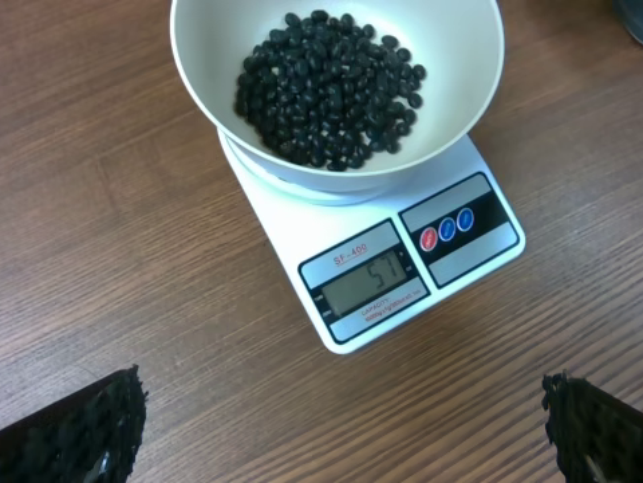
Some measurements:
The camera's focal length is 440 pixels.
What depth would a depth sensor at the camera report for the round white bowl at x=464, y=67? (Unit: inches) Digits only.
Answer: 9.7
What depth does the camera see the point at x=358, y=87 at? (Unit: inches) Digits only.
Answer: 10.7
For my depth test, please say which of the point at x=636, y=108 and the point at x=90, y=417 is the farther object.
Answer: point at x=636, y=108
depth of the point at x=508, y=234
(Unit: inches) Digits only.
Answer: 11.0
